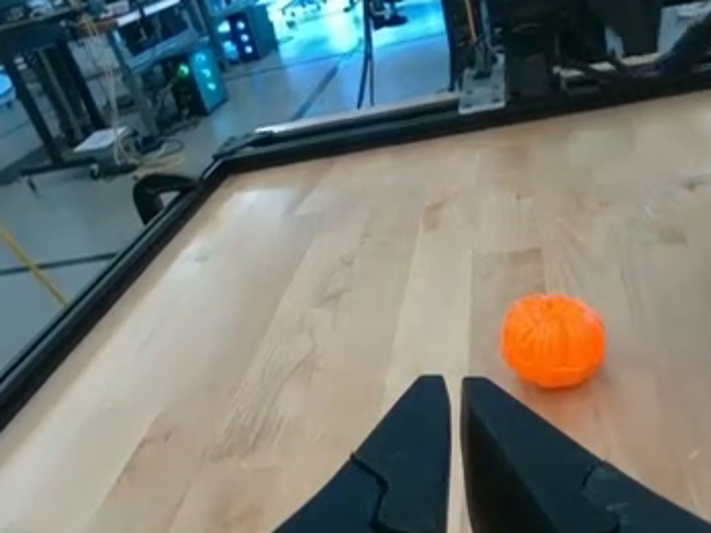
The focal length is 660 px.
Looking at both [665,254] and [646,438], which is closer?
[646,438]

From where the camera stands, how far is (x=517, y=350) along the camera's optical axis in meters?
0.325

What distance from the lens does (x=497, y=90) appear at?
74.1 centimetres

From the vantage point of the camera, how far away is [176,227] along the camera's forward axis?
685 mm

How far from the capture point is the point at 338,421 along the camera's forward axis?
14.22 inches

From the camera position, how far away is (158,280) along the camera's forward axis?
0.588m

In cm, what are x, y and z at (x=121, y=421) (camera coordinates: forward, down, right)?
(41.5, 9.7, -14.4)

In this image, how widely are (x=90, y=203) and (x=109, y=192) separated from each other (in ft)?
0.402

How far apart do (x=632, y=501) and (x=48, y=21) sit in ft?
14.000

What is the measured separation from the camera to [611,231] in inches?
18.10

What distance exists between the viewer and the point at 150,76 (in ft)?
14.323

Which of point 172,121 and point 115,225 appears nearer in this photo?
point 115,225

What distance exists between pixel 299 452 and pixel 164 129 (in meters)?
4.337

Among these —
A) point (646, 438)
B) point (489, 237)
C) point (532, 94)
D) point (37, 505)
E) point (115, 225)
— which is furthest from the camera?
point (115, 225)

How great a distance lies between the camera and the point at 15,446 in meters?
0.421

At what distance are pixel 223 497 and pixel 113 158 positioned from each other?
4.082 m

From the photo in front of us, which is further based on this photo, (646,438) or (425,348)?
(425,348)

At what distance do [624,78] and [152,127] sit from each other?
3.960m

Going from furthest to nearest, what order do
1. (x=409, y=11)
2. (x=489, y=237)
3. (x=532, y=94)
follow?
(x=409, y=11)
(x=532, y=94)
(x=489, y=237)

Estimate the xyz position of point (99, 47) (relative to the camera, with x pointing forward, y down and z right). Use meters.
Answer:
(4.139, -1.314, -1.537)

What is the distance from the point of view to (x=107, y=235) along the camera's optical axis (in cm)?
331.2

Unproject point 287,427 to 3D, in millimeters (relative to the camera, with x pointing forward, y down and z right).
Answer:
(367, 90, -37)

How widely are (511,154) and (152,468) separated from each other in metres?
0.435
